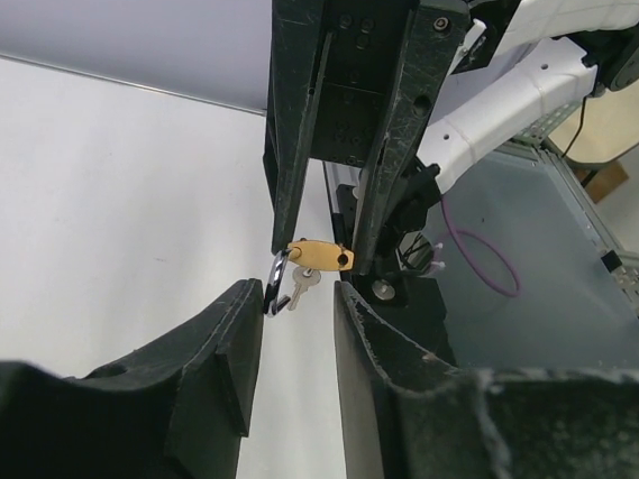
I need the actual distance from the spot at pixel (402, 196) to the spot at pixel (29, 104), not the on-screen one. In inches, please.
18.9 in

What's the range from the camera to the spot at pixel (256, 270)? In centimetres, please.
50.7 cm

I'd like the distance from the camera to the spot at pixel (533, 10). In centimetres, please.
33.1 cm

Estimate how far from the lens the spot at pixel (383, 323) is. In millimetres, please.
103 mm

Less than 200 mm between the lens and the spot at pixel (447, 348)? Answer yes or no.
no

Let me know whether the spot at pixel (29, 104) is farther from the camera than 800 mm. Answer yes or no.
no

